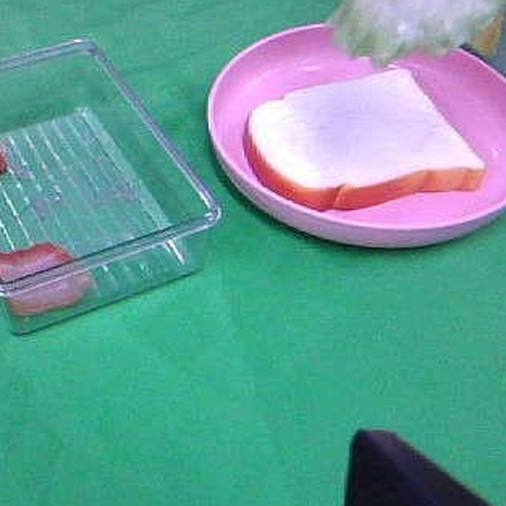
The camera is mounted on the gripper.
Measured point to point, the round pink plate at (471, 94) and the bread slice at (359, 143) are 10.9 cm apart.
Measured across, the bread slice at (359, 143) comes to 13.2 cm.
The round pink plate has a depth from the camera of 55.5 cm.
